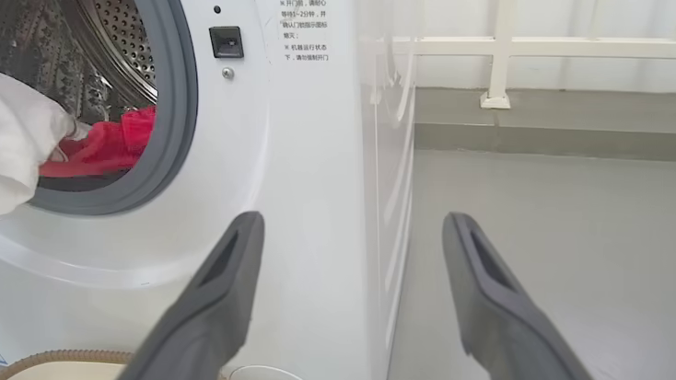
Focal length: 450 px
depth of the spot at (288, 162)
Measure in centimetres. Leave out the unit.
32.1
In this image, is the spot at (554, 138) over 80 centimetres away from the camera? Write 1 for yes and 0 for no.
1
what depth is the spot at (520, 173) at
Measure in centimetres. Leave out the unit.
95.7
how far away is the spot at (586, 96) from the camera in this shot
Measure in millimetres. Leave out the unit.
1126
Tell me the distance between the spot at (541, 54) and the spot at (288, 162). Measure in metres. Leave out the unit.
0.891
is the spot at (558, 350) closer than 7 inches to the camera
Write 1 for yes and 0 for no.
1
